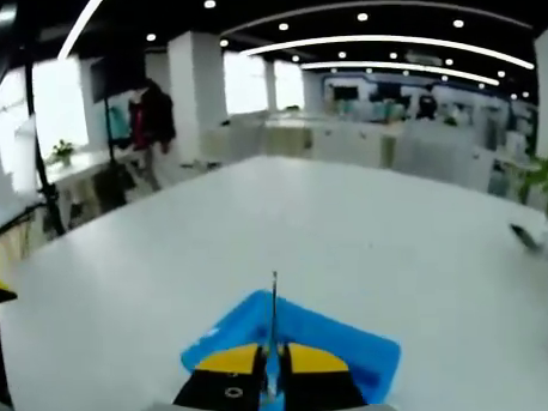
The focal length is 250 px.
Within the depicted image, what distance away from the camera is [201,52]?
317.0cm

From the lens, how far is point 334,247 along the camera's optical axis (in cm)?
44.8

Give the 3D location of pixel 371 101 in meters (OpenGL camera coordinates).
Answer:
(1.920, 2.077, -4.464)

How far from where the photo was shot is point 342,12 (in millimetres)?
3019

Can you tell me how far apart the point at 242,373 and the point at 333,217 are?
510mm

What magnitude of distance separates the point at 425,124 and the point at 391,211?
1.018m

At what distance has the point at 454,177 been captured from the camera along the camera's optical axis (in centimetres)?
118.7

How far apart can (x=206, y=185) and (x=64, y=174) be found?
1.732 metres

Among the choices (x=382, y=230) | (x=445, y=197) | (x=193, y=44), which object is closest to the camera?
(x=382, y=230)

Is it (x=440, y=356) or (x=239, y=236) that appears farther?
(x=239, y=236)

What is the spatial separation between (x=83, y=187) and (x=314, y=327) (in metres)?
2.960

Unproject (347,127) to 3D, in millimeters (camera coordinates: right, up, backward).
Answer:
(738, 788, -2400)

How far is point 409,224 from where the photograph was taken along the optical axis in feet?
1.676

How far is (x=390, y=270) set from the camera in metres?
0.374

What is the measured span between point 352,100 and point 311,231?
15.688 feet

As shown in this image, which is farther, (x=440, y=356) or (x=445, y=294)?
(x=445, y=294)

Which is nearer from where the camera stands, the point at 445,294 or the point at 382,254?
the point at 445,294

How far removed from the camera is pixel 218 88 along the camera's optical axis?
3.627m

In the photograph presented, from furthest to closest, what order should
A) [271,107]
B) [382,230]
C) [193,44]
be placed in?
[271,107] → [193,44] → [382,230]

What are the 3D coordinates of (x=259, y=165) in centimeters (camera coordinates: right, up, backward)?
(-6.1, 16.1, -102.7)

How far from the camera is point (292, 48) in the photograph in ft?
15.597

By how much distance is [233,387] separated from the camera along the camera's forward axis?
0.062m

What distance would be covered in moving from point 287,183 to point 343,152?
1.879 metres
